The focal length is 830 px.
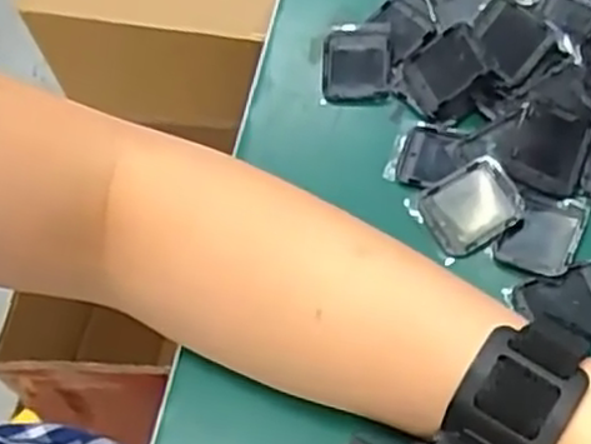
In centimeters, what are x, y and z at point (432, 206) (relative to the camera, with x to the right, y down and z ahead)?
(5.9, -0.6, 35.3)

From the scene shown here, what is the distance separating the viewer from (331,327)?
280 millimetres

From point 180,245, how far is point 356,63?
15.4cm

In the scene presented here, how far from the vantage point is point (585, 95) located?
1.163ft

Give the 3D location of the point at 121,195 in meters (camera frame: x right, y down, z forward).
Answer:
(-0.057, -0.009, 0.301)

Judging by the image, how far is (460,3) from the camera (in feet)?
1.29

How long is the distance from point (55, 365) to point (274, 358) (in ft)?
1.74

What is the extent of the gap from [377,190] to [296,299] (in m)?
0.10

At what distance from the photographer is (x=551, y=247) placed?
33.4cm

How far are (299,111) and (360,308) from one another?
154 mm

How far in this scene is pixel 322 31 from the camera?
422mm

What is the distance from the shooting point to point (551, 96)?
1.169 ft

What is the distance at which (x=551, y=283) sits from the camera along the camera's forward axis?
0.33m

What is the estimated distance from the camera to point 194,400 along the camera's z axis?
0.33 meters

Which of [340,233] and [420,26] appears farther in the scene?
[420,26]

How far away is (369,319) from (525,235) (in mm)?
104

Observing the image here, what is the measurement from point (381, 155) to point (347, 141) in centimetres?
2.0

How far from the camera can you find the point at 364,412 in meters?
0.29

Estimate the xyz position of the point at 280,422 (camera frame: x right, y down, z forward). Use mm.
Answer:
(-4, 74, 317)
